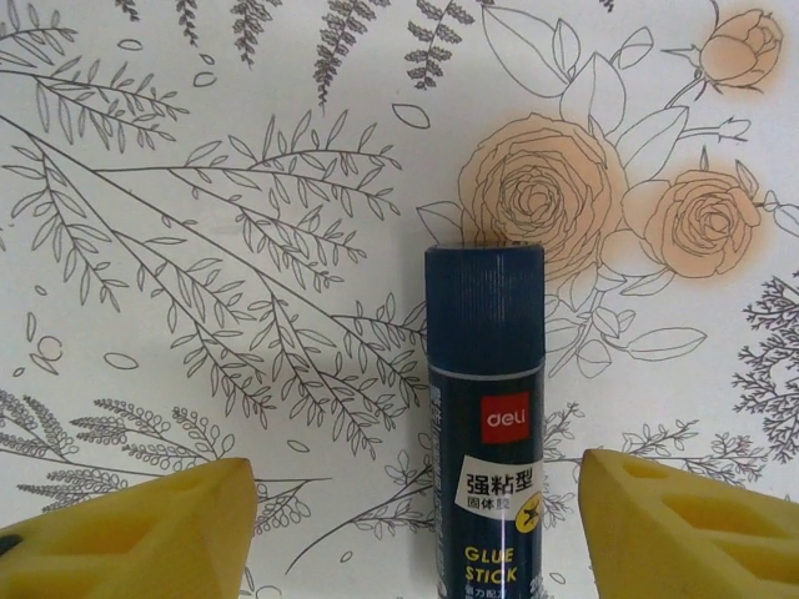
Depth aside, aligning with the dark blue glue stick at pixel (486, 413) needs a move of 15 millimetres right and 9 millimetres up.
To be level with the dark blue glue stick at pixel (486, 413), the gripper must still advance 8 millimetres.
